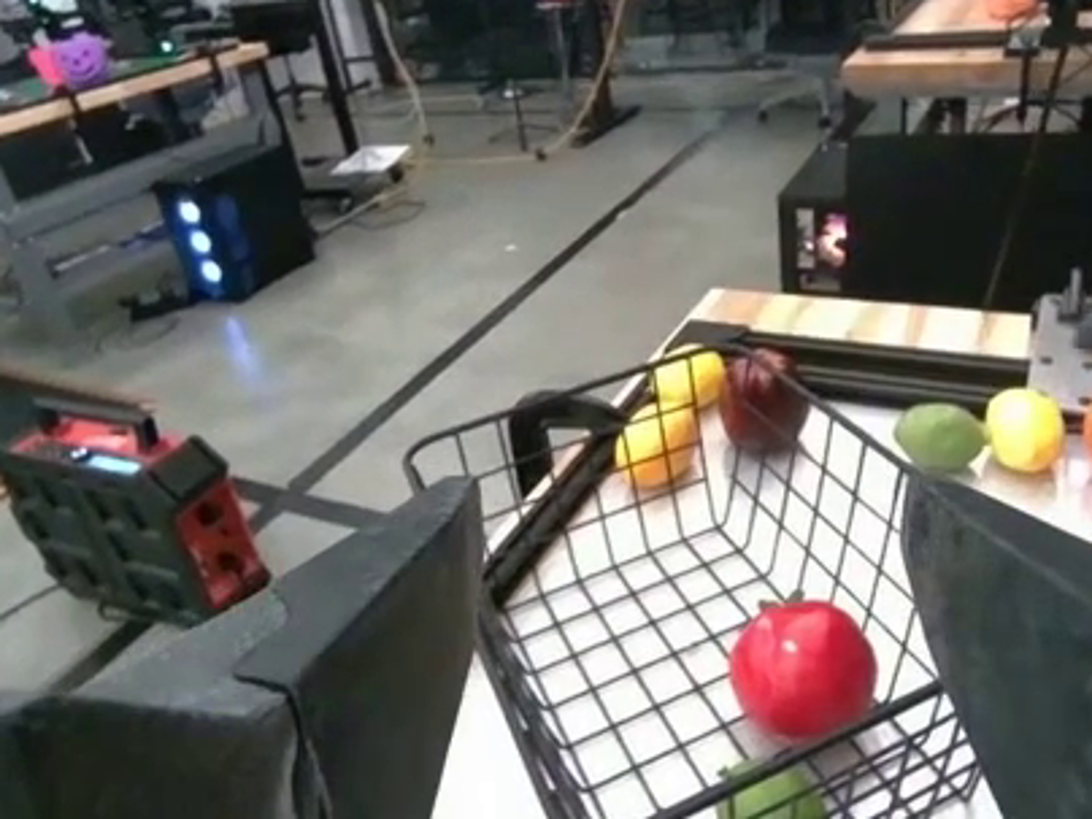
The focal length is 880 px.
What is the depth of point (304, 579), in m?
0.07
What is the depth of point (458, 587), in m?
0.09
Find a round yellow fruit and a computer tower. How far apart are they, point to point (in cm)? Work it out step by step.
Round yellow fruit: at (1025, 423), depth ≈ 58.6 cm
Computer tower: at (233, 198), depth ≈ 334.3 cm
Gap across the image ≈ 185.8 cm
Depth gap = 334.3 - 58.6 = 275.7 cm
Distance = √(gap across the image² + depth gap²) = √(185.8² + 275.7²) = 332.5 cm
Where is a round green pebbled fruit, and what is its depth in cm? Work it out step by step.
Position in the image: (941, 436)
Edges: (913, 409), (968, 464)
Size in the image = √((968 - 913)² + (464 - 409)²) = 78 px
True size ≈ 5.2 cm
Depth = focal length × true size / size in the image = 880 × 5.2 / 78 = 58.7 cm
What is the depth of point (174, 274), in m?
3.53
